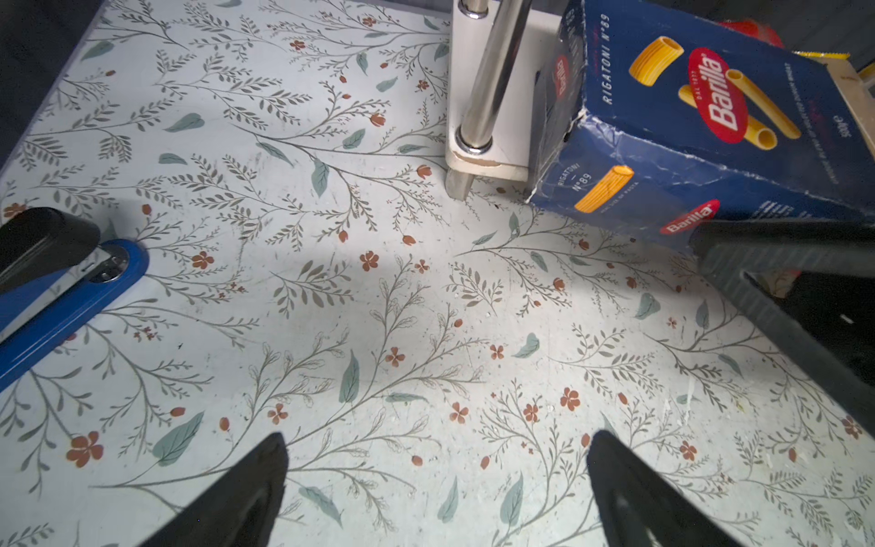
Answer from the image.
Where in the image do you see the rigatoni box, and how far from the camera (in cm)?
710,119, 18.8 centimeters
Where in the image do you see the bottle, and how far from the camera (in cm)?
I can't tell, because I don't see any bottle.
